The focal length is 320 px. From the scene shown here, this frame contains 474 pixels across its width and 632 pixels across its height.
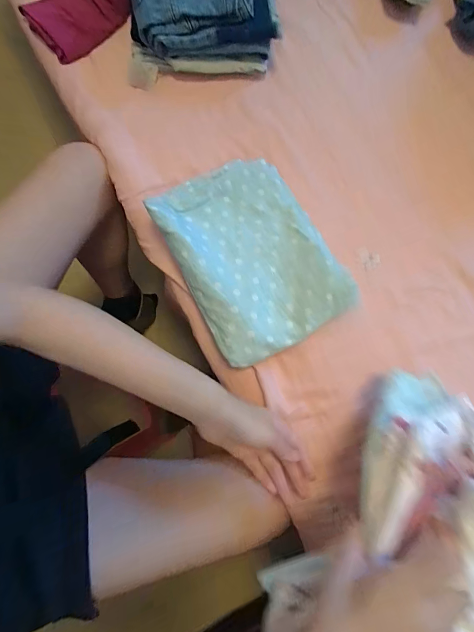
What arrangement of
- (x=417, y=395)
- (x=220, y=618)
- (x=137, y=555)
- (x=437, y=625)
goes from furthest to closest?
(x=220, y=618) → (x=137, y=555) → (x=417, y=395) → (x=437, y=625)

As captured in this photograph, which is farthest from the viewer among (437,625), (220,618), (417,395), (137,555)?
(220,618)

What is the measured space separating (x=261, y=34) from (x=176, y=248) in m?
0.359

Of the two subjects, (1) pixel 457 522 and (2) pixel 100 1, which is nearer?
(1) pixel 457 522

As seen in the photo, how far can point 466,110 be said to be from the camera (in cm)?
43.6

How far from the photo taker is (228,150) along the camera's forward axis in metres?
0.473

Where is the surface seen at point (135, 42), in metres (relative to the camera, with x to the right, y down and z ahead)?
(-0.165, -0.448, 0.442)

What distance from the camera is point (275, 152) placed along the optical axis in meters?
0.471

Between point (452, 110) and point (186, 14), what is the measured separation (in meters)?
0.449

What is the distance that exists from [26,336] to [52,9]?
0.525 m

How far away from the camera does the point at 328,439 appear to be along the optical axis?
438 mm

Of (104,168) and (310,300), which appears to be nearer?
(310,300)

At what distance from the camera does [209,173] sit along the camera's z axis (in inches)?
16.63

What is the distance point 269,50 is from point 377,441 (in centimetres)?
55.3

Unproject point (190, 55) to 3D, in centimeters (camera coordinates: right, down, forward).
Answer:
(-7.3, -40.9, 42.1)

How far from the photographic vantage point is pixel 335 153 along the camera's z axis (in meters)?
0.463

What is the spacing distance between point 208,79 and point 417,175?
0.378 metres

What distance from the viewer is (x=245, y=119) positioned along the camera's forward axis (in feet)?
1.524

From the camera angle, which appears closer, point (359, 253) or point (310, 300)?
point (310, 300)

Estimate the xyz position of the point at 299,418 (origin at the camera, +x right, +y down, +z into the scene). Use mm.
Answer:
(85, 121, 443)

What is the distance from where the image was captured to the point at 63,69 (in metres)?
0.451

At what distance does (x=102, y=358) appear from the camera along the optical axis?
359mm

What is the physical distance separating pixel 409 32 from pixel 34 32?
2.113 feet
